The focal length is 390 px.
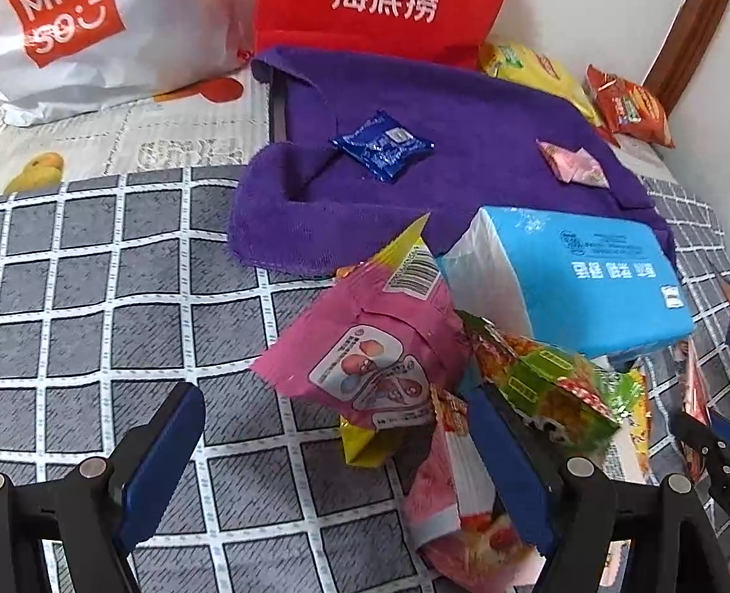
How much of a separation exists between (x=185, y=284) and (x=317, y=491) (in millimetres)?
122

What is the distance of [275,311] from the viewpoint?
7.62 inches

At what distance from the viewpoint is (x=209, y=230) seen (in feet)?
0.68

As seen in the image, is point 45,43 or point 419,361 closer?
point 419,361

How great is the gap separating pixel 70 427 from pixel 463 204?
272mm

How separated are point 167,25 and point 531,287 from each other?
31.4 centimetres

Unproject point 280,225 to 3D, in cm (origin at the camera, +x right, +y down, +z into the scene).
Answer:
(-4.2, -3.5, 18.6)

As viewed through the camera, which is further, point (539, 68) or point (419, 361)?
point (539, 68)

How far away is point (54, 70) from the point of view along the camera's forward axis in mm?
198

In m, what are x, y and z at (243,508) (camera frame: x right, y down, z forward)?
(-0.050, 0.091, 0.143)

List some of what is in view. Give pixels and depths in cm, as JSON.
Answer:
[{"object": "pink packet", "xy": [375, 350], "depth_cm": 12.5}]

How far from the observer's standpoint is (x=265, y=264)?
20.1 centimetres

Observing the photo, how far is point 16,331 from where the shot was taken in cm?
14.8

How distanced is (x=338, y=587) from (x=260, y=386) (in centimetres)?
9.9

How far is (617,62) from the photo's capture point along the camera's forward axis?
0.48 m

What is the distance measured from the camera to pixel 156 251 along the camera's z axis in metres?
0.19

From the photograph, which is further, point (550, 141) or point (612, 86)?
point (612, 86)

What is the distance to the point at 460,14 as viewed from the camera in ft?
0.94
